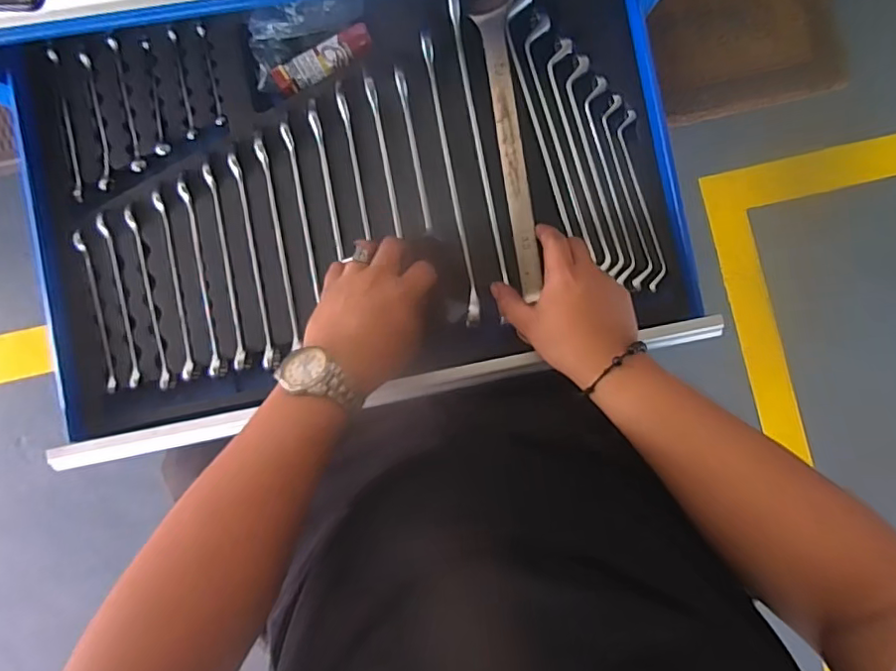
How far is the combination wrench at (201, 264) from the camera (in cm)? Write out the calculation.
Edge pixels: (182, 176), (217, 376)
Real size parallel to the image plane ~ 18.9 cm
Apparent size = sqrt((217 - 182)**2 + (376 - 176)**2) = 203 px
Focal length ~ 550 px
Depth = focal length * real size / apparent size = 550 * 18.9 / 203 = 51.2 cm
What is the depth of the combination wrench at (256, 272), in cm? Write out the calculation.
Edge pixels: (234, 149), (273, 371)
Real size parallel to the image plane ~ 21.1 cm
Apparent size = sqrt((273 - 234)**2 + (371 - 149)**2) = 225 px
Depth = focal length * real size / apparent size = 550 * 21.1 / 225 = 51.6 cm
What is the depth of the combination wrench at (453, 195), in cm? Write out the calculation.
Edge pixels: (425, 32), (475, 324)
Real size parallel to the image plane ~ 27.9 cm
Apparent size = sqrt((475 - 425)**2 + (324 - 32)**2) = 296 px
Depth = focal length * real size / apparent size = 550 * 27.9 / 296 = 51.8 cm
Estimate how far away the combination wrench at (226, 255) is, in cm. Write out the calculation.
Edge pixels: (208, 162), (242, 369)
Real size parallel to the image plane ~ 19.6 cm
Apparent size = sqrt((242 - 208)**2 + (369 - 162)**2) = 210 px
Depth = focal length * real size / apparent size = 550 * 19.6 / 210 = 51.3 cm
